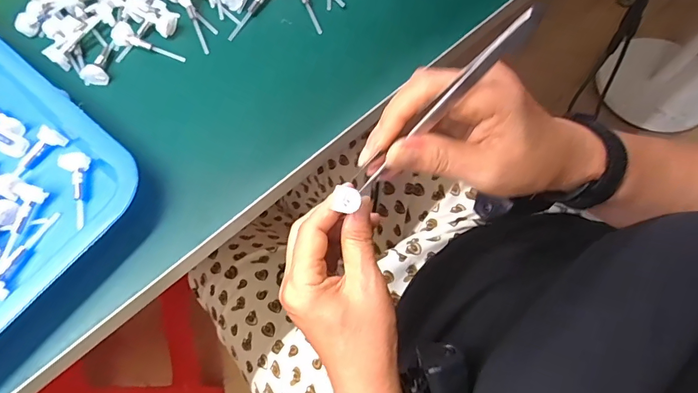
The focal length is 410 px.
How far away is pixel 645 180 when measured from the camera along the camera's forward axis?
0.287 metres

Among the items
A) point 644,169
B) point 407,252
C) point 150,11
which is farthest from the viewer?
point 407,252

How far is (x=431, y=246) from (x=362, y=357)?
25.5 cm

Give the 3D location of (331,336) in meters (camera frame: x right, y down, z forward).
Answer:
(-0.011, 0.084, 0.246)

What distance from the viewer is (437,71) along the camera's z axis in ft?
0.722

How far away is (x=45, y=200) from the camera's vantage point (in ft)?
1.012

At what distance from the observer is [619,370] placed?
23.8cm

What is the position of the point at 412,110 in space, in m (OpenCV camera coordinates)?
(0.034, -0.046, 0.221)

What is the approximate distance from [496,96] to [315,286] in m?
0.149

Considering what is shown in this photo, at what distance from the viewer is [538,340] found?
0.289m

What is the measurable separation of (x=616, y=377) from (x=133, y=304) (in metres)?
0.308

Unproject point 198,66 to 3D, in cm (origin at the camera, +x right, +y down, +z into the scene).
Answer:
(-13.1, -11.2, 35.7)

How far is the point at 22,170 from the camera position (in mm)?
318

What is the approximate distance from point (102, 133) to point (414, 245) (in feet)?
1.088

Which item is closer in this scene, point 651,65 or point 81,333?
point 81,333

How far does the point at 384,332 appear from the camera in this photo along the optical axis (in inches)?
9.76

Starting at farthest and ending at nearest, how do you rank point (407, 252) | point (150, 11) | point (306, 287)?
1. point (407, 252)
2. point (150, 11)
3. point (306, 287)

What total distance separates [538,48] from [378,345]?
4.692 feet

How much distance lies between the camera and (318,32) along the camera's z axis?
1.176ft

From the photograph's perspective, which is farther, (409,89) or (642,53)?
(642,53)

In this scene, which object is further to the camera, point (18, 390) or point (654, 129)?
point (654, 129)

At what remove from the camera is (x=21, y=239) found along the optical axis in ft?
0.971

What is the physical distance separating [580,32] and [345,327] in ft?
4.734
